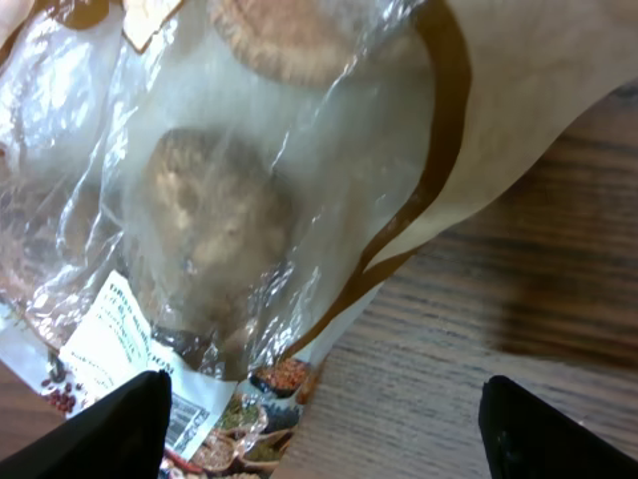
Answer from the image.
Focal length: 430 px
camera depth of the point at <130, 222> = 4.4 inches
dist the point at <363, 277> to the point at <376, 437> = 2.2 inches
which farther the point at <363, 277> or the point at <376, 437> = the point at <376, 437>
